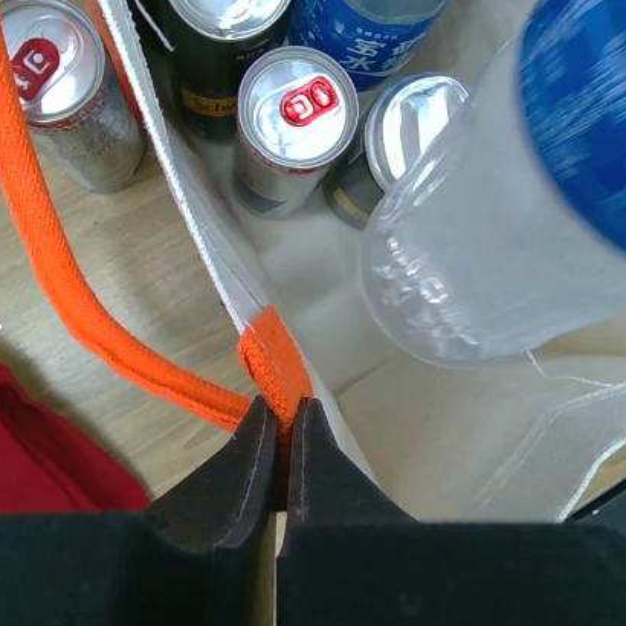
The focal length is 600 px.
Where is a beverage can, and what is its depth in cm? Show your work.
Position in the image: (300, 103)
Endpoints: (239, 127), (351, 139)
Span in the image = sqrt((351 - 239)**2 + (139 - 127)**2) = 113 px
Real span ~ 4.8 cm
Depth = focal length * real span / span in the image = 600 * 4.8 / 113 = 25.5 cm
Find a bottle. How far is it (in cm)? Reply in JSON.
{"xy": [367, 14], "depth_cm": 22.8}
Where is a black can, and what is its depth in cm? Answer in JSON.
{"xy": [225, 8], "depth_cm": 23.3}
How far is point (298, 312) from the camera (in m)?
0.379
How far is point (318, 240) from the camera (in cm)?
38.1
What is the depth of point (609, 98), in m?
0.095
